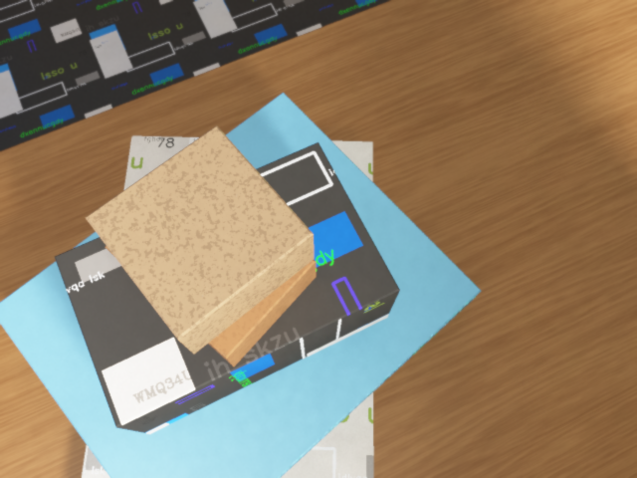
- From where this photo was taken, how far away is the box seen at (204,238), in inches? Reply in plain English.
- Estimated at 9.2 inches.
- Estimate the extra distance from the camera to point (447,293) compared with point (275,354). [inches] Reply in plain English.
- It's 2.4 inches deeper.
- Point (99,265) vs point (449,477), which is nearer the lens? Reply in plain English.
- Point (99,265), I think.
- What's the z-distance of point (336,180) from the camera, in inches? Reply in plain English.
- Estimated at 11.9 inches.
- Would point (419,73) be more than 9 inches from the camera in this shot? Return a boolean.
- true
